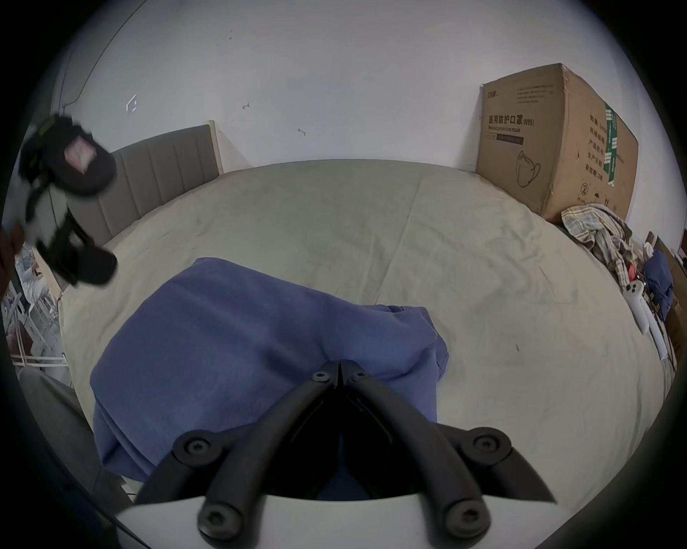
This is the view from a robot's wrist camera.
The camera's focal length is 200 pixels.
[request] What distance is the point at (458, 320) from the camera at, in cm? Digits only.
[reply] 15.3
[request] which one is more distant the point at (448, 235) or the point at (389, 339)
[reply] point at (448, 235)
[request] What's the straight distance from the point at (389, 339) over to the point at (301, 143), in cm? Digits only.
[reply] 113.5
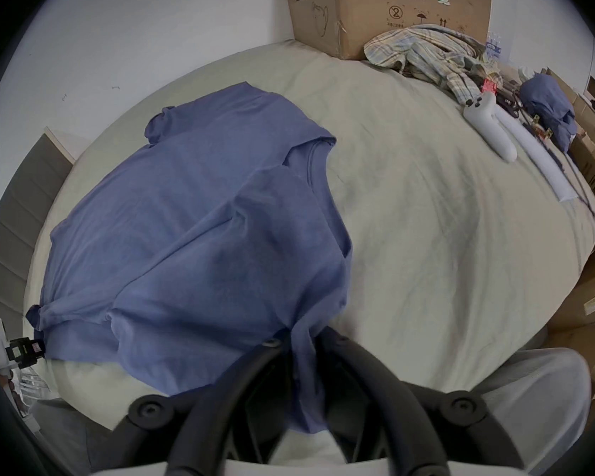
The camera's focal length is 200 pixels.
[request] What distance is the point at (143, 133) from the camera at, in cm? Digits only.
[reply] 32.4
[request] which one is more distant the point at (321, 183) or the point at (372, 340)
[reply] point at (321, 183)
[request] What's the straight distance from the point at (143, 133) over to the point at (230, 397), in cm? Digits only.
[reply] 51.0
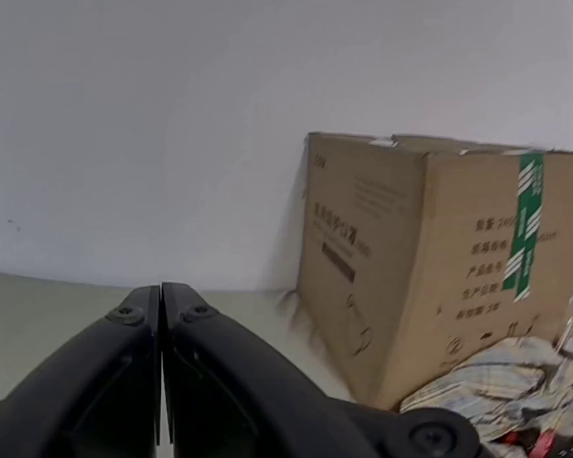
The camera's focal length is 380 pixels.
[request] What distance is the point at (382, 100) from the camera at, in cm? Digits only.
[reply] 116.5
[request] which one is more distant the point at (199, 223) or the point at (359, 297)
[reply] point at (199, 223)
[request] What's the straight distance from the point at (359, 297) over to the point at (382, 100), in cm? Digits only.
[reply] 66.7
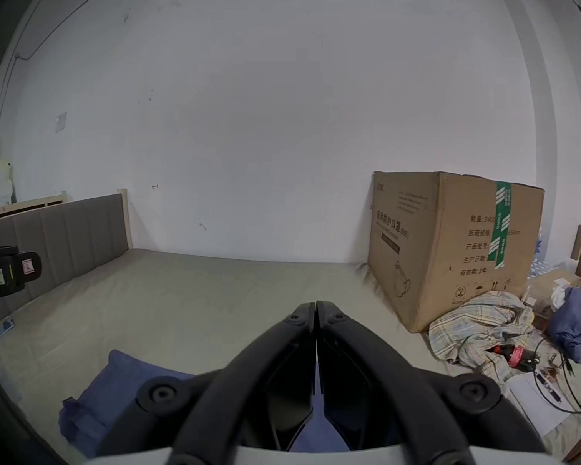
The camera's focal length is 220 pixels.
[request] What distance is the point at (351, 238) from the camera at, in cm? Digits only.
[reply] 113.7
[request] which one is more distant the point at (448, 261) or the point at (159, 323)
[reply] point at (159, 323)
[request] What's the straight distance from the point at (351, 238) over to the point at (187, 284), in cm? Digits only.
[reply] 83.4
